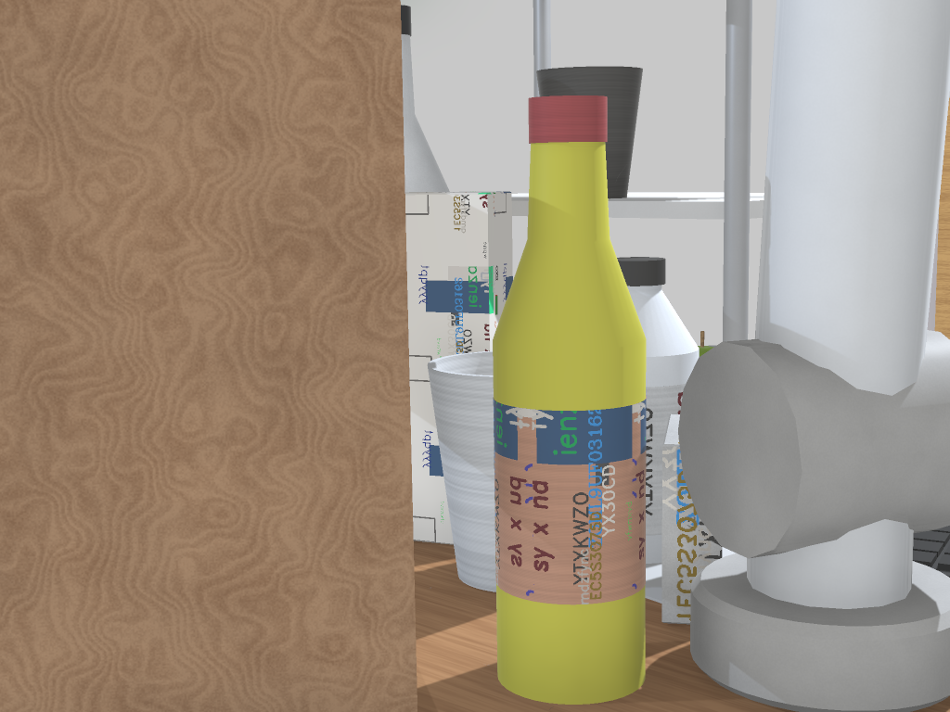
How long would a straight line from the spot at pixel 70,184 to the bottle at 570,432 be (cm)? 19.7 cm
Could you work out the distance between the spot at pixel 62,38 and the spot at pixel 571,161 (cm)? 18.5 cm
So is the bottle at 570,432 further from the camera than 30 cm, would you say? yep
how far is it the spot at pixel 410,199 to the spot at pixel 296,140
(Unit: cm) 26.7 cm
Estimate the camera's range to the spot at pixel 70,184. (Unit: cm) 41.2 cm
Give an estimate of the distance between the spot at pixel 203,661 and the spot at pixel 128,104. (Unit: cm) 18.7 cm
